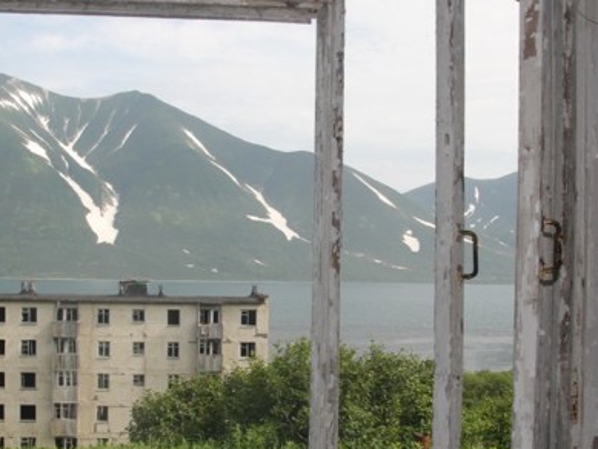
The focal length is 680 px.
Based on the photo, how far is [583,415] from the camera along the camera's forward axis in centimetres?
171

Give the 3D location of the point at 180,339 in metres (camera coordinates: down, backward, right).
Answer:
(7.23, -41.67, -7.49)

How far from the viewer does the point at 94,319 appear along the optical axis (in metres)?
41.3

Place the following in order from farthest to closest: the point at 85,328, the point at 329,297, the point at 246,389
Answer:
the point at 85,328, the point at 246,389, the point at 329,297

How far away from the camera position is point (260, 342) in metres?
40.6

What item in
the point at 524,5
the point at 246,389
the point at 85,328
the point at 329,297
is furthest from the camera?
the point at 85,328

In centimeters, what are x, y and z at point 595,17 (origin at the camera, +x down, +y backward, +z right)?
(-51, -176, 73)

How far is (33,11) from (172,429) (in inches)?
1113

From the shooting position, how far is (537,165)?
1.26 m

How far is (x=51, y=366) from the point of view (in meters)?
40.9

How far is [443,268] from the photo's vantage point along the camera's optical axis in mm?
1443

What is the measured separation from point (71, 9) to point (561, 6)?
1.21 m

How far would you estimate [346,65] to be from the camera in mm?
1671

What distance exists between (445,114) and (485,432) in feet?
49.8

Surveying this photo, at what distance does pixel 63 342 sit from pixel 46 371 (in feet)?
6.83

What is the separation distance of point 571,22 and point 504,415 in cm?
1581

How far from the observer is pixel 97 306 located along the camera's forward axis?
3961cm

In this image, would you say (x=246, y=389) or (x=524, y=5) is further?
(x=246, y=389)

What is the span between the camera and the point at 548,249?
1299 mm

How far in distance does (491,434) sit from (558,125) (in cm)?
1675

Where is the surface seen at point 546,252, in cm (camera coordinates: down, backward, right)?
(6, -129, 46)

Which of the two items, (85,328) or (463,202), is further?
(85,328)
